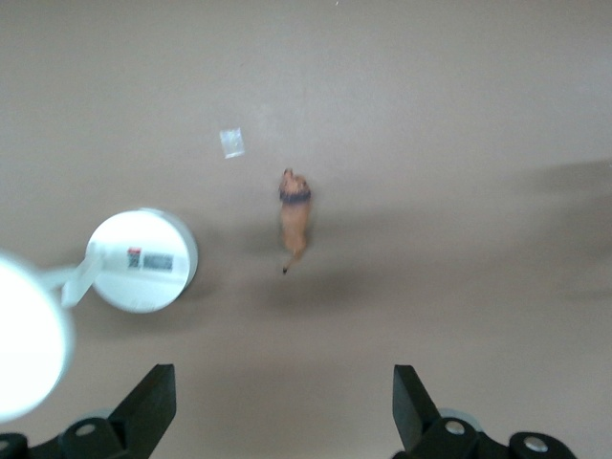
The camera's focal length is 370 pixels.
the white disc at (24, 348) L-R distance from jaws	173 millimetres to the left
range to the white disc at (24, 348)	237 millimetres
